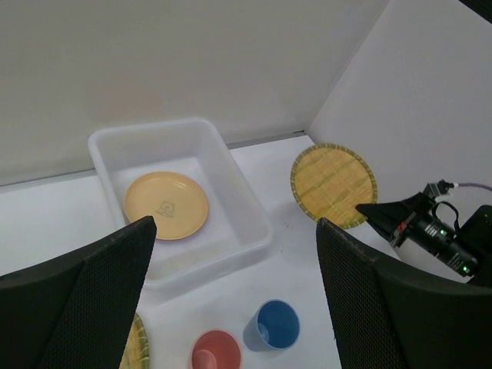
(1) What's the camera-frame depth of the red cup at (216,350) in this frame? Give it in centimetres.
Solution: 55.7
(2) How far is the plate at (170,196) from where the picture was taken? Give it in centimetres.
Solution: 76.3
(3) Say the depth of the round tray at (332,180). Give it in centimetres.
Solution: 59.2
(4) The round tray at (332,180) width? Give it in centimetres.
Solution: 15.0
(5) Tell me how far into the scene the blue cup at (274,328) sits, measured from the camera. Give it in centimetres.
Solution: 61.8
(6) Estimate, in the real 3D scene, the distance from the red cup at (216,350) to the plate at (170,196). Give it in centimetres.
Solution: 37.3
